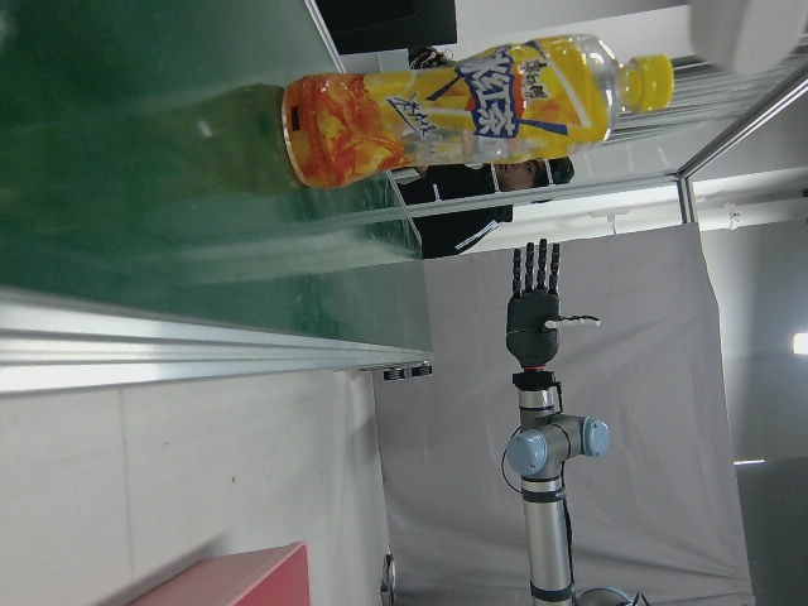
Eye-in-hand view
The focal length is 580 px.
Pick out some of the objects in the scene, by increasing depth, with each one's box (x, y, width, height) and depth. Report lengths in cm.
1. yellow plastic bottle: [283, 34, 390, 154], 31.9 cm
2. red box: [131, 543, 180, 63], 56.6 cm

